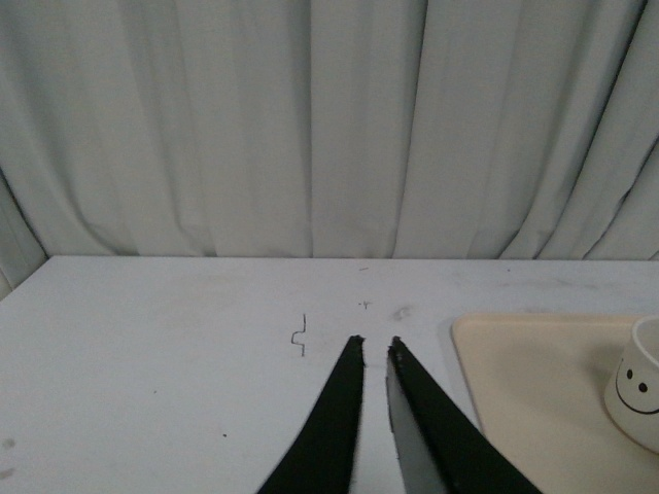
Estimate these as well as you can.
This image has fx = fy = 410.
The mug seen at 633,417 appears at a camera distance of 13.7 inches.
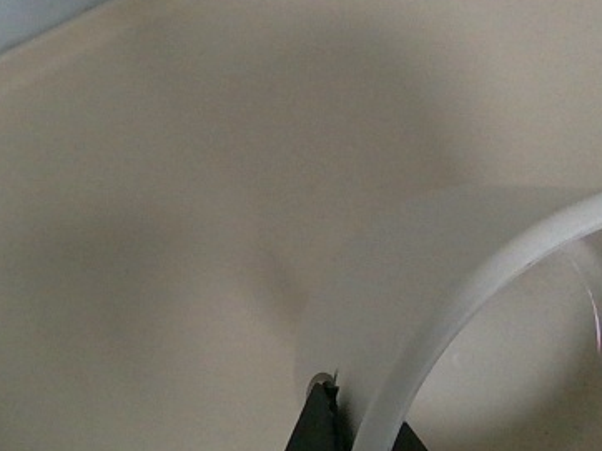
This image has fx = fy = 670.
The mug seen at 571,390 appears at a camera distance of 6.7 inches.
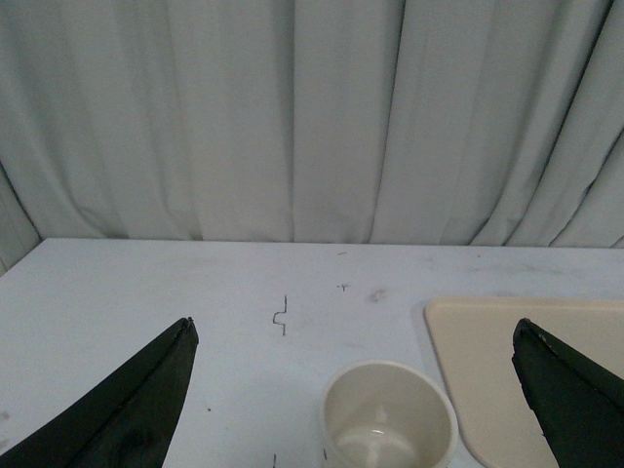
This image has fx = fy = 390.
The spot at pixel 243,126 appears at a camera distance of 19.6 inches.
